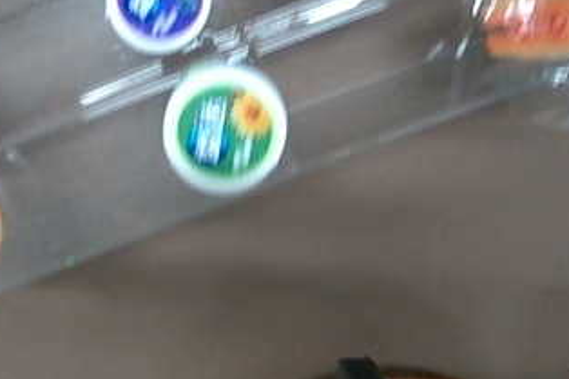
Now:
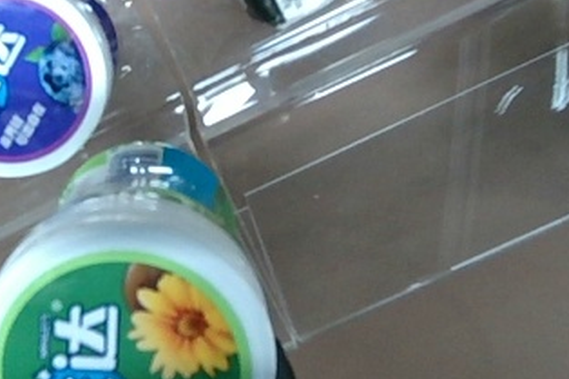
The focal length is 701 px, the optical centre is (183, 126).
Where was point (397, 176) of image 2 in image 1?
[371, 116]
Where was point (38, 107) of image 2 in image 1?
[173, 15]
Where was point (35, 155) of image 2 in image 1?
[170, 40]
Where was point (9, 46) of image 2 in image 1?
out of view
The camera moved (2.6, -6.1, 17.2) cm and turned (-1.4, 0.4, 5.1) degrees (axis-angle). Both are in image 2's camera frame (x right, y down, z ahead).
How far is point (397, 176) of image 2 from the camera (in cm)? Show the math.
Same point in image 1: (371, 116)
Lens distortion: small
Without the rotation = (371, 116) rotated by (1.4, -0.4, -5.1) degrees = (364, 82)
Shift in y = 82 - 176 = -94 px
Pixels from centre = 82 - 126 = -44 px
Depth = (focal length · move down - pixels from centre · move ahead) / shift = (701 · (-6.1) - (-44) · 17.2) / (-94) = (-4276.1 - (-756.8)) / (-94) = -3519.3 / (-94) = 37.4 cm
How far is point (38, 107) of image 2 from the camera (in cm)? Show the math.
Same point in image 1: (173, 15)
Lens distortion: small
Without the rotation = (173, 15) rotated by (1.4, -0.4, -5.1) degrees = (157, -1)
Shift in x = 157 - 38 = 119 px
Pixels from centre = 157 - 183 = -26 px
Depth = (focal length · move right - pixels from centre · move ahead) / shift = (701 · 2.6 - (-26) · 17.2) / 119 = (1822.6 - (-447.2)) / 119 = 2269.8 / 119 = 19.1 cm
